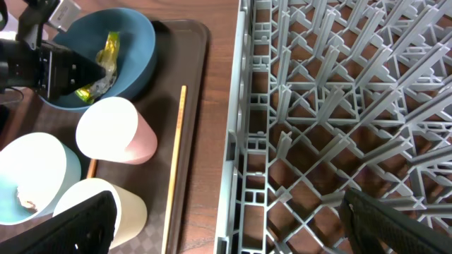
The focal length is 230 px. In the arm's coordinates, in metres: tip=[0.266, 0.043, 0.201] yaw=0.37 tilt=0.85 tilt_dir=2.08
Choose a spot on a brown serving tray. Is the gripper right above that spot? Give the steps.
Brown serving tray: pixel (182, 34)
Going straight down, the gripper lands at: (250, 220)
Error right in the picture ≈ -0.109 m
Error up in the picture ≈ 0.308 m
Picture right, in the arm's axes = (cos(yaw), sin(yaw)) = (cos(0.37), sin(0.37)) = (0.932, 0.362)
Picture up, in the arm's axes = (-sin(yaw), cos(yaw)) = (-0.362, 0.932)
Move = error right * picture right + error up * picture up = -0.109 * (0.932, 0.362) + 0.308 * (-0.362, 0.932) = (-0.213, 0.248) m
Target = tip + move = (0.266, 0.043) + (-0.213, 0.248) = (0.053, 0.291) m
Distance to move = sqrt((-0.213)^2 + 0.248^2) = 0.327 m
Lined up (within 0.02 m)? 0.327 >= 0.02, so no
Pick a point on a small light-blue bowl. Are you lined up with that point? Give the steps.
Small light-blue bowl: pixel (83, 39)
Going straight down, the gripper lands at: (250, 220)
Error right in the picture ≈ -0.284 m
Error up in the picture ≈ 0.298 m
Picture right, in the arm's axes = (cos(yaw), sin(yaw)) = (cos(0.37), sin(0.37)) = (0.932, 0.362)
Picture up, in the arm's axes = (-sin(yaw), cos(yaw)) = (-0.362, 0.932)
Move = error right * picture right + error up * picture up = -0.284 * (0.932, 0.362) + 0.298 * (-0.362, 0.932) = (-0.373, 0.175) m
Target = tip + move = (0.266, 0.043) + (-0.373, 0.175) = (-0.107, 0.218) m
Distance to move = sqrt((-0.373)^2 + 0.175^2) = 0.412 m
Lined up (within 0.02 m)? 0.412 >= 0.02, so no
